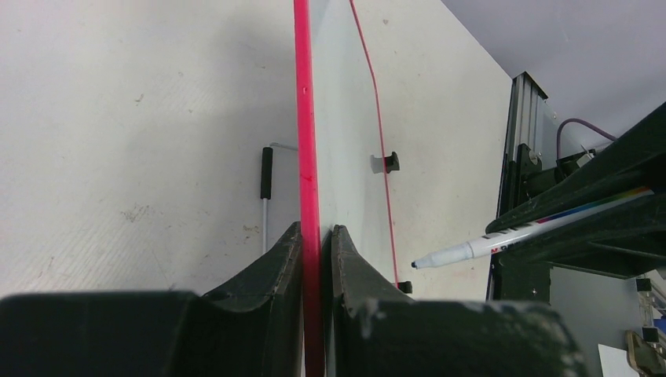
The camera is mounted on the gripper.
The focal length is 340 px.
From where this photo was taken, how far away is the surface at (134, 89)?
Answer: Looking through the camera, the surface at (134, 89) is about 11.5 in away.
Estimate the true distance between the surface at (379, 278) and the surface at (72, 24).
Answer: The surface at (72, 24) lies at a distance from the surface at (379, 278) of about 13.3 in.
camera to the surface at (203, 35) longer than camera to the surface at (72, 24)?
Answer: Yes
what is distance of the surface at (415, 18) to the camera
Answer: The surface at (415, 18) appears at a camera distance of 22.9 in.
